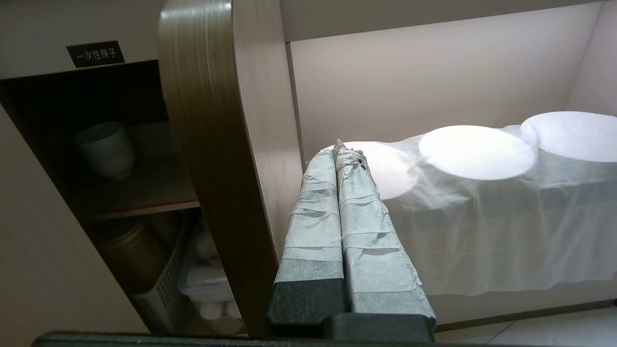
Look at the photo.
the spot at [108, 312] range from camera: 69 centimeters
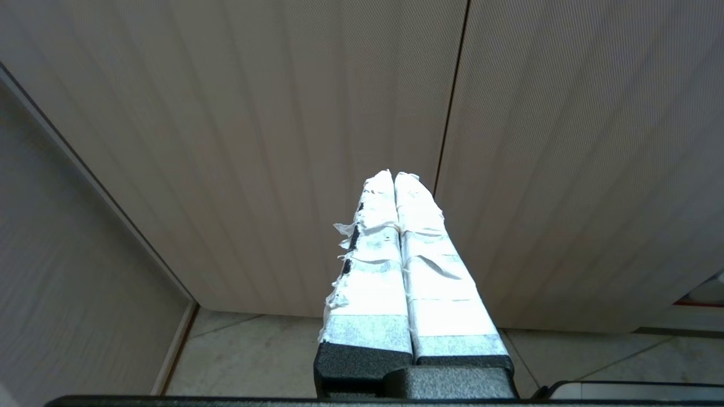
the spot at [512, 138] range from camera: 37 centimeters
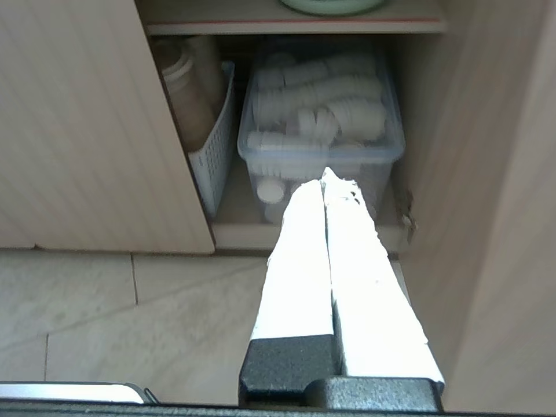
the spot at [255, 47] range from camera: 97 centimeters
